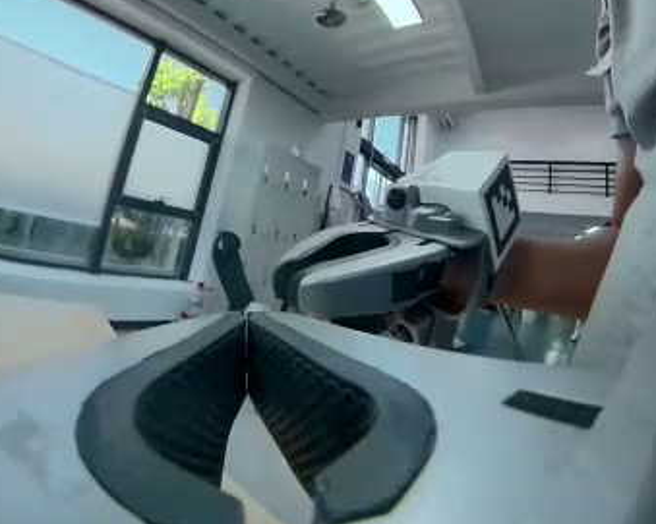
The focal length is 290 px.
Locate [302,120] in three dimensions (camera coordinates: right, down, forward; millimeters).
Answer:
(-241, -1651, 3197)

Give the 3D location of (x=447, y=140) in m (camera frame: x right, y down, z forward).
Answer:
(3.173, -2.878, 7.073)

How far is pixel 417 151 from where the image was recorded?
6.49m

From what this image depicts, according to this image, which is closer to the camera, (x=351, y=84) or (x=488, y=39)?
(x=488, y=39)

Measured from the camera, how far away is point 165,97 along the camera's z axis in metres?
2.01

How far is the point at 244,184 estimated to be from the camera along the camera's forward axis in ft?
7.93

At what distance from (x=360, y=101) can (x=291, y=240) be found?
1799mm

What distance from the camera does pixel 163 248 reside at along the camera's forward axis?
2.47 meters

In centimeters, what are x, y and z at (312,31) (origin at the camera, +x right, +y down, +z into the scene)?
(-2.5, -194.9, 202.9)

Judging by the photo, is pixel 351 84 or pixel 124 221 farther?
pixel 351 84

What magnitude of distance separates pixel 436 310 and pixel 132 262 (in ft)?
8.84

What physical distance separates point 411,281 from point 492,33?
8.816ft

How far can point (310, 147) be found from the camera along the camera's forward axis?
135.42 inches

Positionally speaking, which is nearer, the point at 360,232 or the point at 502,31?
the point at 360,232

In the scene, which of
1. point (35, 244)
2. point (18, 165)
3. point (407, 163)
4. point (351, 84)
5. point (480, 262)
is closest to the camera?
point (480, 262)

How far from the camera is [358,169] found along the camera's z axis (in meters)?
4.80

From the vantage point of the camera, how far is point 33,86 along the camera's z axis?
1.14m

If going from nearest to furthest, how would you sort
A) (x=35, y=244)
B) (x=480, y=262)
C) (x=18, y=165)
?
(x=480, y=262)
(x=18, y=165)
(x=35, y=244)

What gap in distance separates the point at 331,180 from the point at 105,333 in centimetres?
365.0

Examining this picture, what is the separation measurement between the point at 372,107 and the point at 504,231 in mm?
3247

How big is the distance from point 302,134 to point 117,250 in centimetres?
241.8

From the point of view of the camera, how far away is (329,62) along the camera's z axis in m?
2.53

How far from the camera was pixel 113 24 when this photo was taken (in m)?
1.38
